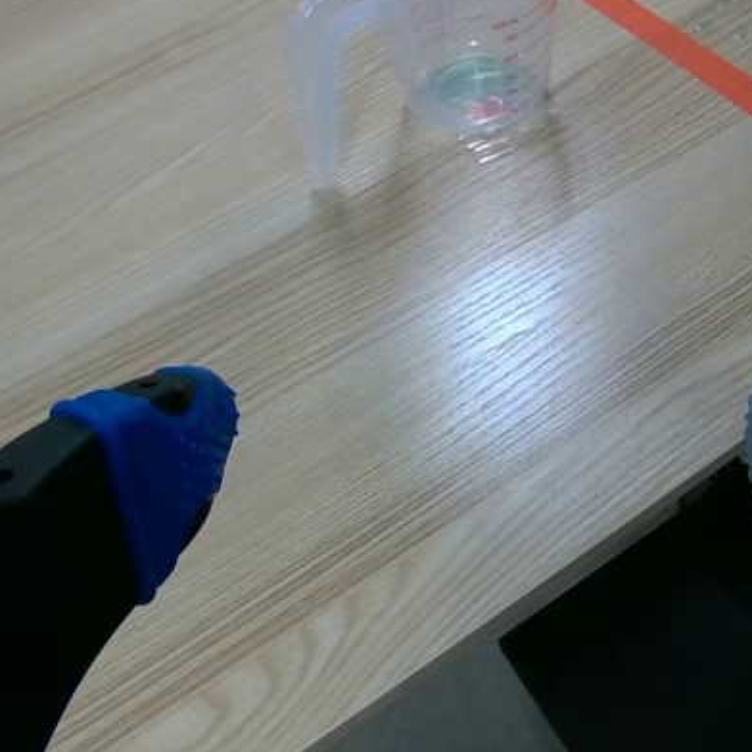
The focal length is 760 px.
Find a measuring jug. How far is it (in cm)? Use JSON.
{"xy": [461, 10], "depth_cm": 30.5}
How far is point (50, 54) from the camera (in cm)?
46.4
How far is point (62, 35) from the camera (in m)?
0.47
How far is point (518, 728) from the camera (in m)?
0.89
